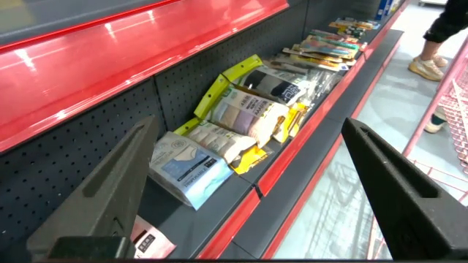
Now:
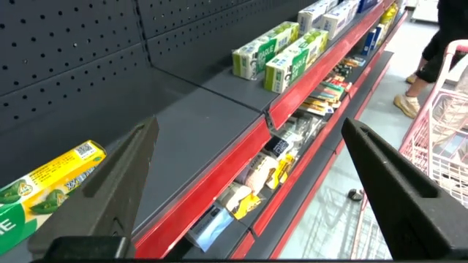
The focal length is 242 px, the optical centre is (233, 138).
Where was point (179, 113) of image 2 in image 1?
out of view
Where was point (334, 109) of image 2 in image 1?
[348, 67]
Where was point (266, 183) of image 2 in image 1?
[273, 136]
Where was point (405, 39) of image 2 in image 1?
[414, 21]
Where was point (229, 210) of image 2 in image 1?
[228, 162]
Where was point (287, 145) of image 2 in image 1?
[298, 90]
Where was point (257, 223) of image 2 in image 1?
[262, 179]
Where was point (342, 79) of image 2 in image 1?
[355, 40]
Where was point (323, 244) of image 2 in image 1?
[336, 222]
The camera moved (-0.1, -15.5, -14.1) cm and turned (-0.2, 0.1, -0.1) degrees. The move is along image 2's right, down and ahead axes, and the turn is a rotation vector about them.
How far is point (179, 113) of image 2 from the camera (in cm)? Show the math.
Same point in image 1: out of view, so can't triangulate
Depth ≈ 40.6 cm
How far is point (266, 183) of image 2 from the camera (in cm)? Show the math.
Same point in image 1: (273, 136)
Lens distortion: small
Corrected for the turn = (273, 136) rotated by (0.2, -0.1, 0.1) degrees = (273, 135)
Parallax in y = 135 − 183 = -48 px
Pixels from centre = 135 − 138 = -3 px
Depth = (focal length × move down − pixels from centre × move ahead) / parallax = (242 × (-15.5) − (-3) × (-14.1)) / (-48) = (-3751 − 42.3) / (-48) = -3793.3 / (-48) = 79.0 cm
